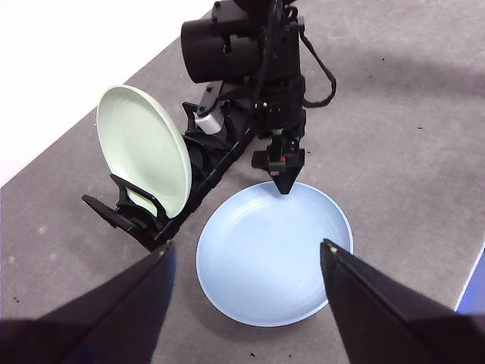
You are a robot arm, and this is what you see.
**Question:** how much to move the arm left or right and up or down so it lines up with the blue plate at (273,262)
Reply in plain English.
**Answer:** The move is 3.3 cm right and 18.0 cm down.

**Question:** How much left-right adjustment before the fingers are lined up with the green plate at (144,147)? Reply in plain English.
**Answer:** 15.2 cm left, more or less.

**Question:** Is the rack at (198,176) within a radius of 82 cm around the gripper fingertips?
**Answer:** yes

**Question:** What advance is still needed to bring the fingertips level with the blue plate at (273,262)? Reply in plain English.
**Answer:** Around 26.3 cm forward.

